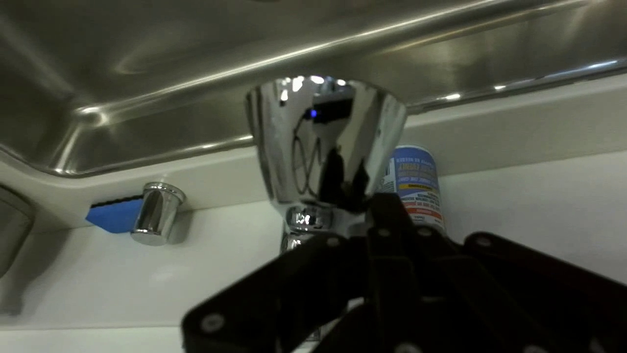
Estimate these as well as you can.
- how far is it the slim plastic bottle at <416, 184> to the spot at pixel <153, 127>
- 342 mm.
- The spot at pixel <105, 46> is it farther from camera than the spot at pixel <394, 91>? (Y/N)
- Y.
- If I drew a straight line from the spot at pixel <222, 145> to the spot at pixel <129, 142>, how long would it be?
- 149 mm.
